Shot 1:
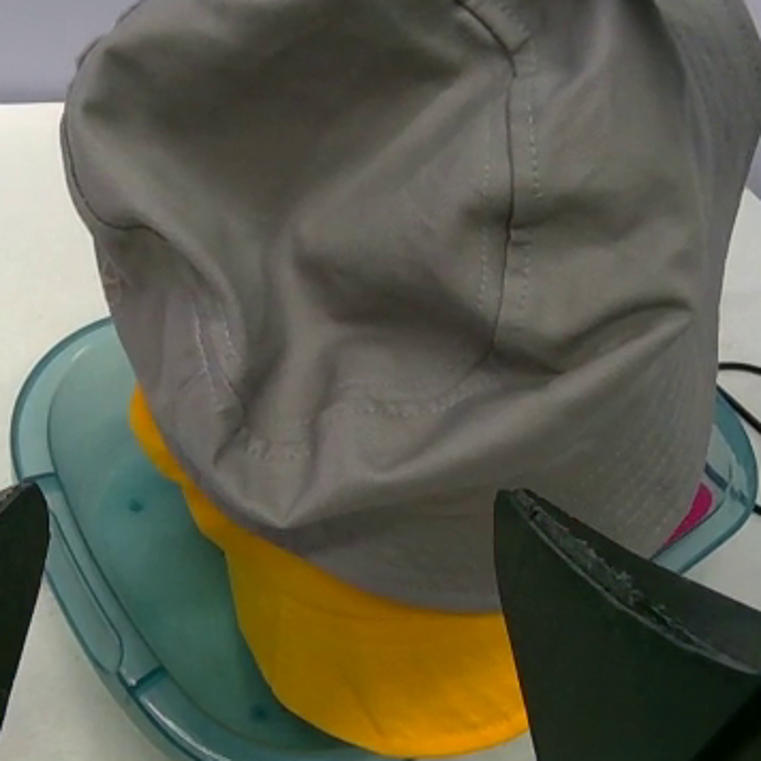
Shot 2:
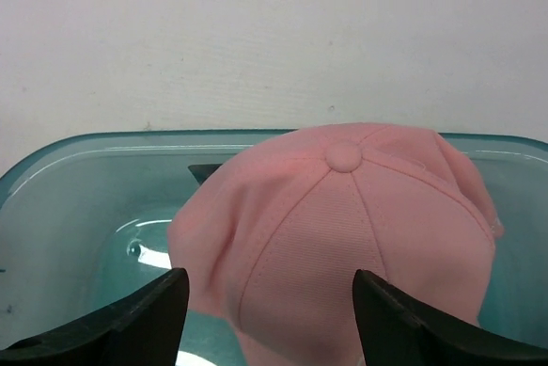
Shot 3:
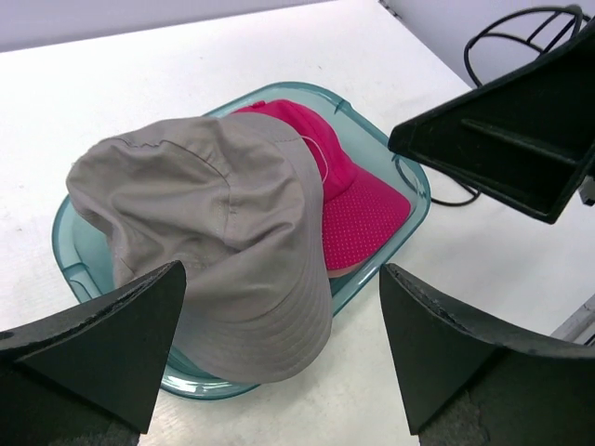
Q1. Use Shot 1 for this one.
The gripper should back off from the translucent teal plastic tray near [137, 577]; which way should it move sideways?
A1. right

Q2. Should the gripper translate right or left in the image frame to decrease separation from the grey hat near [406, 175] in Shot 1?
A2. right

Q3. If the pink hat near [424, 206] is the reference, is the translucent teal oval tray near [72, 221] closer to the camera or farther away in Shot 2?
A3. farther

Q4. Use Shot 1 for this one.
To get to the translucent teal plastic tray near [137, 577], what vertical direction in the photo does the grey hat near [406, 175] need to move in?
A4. down

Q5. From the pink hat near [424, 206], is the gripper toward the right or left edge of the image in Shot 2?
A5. left

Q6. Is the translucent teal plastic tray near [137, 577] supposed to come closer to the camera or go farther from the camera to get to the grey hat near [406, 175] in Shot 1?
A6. closer

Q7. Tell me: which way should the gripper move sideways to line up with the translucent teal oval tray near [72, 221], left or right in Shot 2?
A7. left

